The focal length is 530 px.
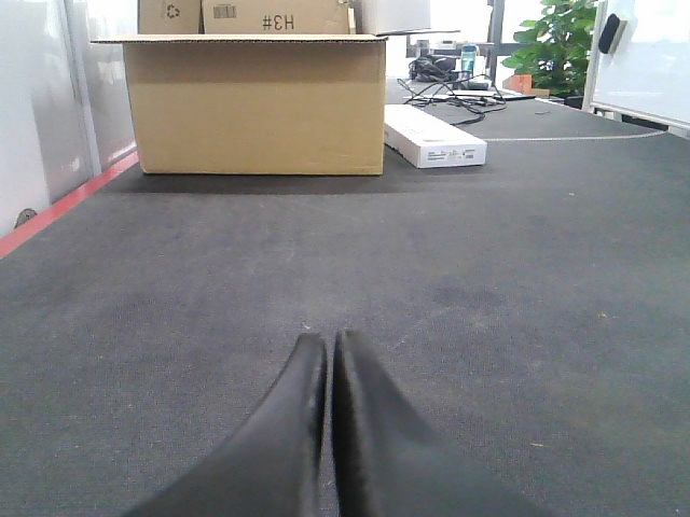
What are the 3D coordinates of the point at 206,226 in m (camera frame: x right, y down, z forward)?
(-0.175, -0.011, 0.746)

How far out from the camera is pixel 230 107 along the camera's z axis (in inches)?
37.48

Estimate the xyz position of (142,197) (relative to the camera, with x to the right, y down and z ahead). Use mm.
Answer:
(-310, -61, 879)

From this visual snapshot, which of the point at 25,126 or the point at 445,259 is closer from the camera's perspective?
the point at 445,259

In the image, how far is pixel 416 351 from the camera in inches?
17.71

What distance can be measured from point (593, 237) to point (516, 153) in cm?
51.2

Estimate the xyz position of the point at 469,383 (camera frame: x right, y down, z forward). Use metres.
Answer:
(0.105, 0.115, 0.409)

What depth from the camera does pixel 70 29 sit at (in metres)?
0.988

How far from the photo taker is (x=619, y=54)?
1.620 metres

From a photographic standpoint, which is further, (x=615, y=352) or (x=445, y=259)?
(x=445, y=259)

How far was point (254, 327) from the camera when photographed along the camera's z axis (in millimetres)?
488

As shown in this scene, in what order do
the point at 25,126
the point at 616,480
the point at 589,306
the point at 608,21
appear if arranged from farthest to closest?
the point at 608,21, the point at 25,126, the point at 589,306, the point at 616,480

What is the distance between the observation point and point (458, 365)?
43.1 cm

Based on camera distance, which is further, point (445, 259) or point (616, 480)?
point (445, 259)

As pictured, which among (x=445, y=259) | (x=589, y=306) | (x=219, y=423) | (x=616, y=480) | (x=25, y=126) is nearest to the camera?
(x=616, y=480)

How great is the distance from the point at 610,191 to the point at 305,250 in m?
0.559

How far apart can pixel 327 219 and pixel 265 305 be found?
270mm

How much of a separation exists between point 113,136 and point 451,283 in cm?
89.6

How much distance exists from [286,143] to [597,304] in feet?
2.018

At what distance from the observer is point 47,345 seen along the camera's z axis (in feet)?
1.526

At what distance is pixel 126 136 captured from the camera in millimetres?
1242

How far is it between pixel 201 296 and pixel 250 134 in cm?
49.3

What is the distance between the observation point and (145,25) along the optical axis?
0.954 meters
